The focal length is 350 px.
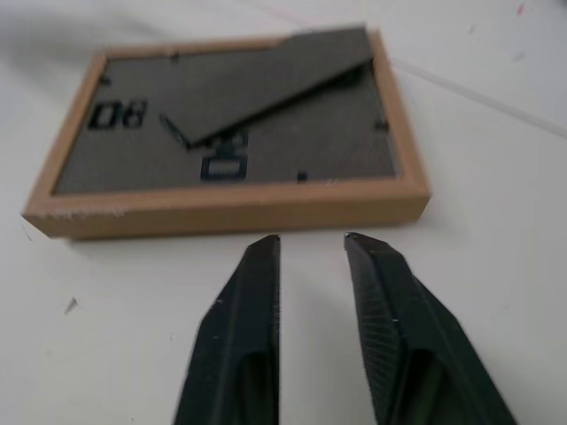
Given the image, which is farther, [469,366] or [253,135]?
[253,135]

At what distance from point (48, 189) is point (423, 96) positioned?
8.46 inches

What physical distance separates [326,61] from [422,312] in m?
0.16

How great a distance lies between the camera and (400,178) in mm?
151

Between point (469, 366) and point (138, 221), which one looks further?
point (138, 221)

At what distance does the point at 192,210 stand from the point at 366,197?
7.4cm

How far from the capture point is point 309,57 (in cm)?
19.1

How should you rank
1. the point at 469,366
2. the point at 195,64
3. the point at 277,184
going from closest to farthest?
the point at 469,366, the point at 277,184, the point at 195,64

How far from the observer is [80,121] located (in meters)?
0.18

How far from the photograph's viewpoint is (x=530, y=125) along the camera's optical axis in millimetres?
204

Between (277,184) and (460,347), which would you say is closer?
(460,347)

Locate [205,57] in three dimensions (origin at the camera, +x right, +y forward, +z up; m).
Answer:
(-0.043, 0.205, 0.092)

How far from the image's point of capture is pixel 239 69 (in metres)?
0.19

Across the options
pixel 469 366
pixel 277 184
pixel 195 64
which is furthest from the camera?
pixel 195 64

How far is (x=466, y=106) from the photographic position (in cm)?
21.4

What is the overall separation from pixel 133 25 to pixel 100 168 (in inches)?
6.77

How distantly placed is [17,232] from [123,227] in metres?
0.07

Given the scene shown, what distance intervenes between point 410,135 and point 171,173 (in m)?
0.11

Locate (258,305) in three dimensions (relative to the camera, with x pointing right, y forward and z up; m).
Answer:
(-0.004, 0.067, -0.018)

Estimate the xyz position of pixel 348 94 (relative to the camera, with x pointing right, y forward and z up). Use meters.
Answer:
(0.037, 0.183, 0.062)

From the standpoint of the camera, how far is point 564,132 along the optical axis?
201 millimetres

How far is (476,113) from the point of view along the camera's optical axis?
0.21 meters

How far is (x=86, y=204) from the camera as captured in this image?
0.15 m
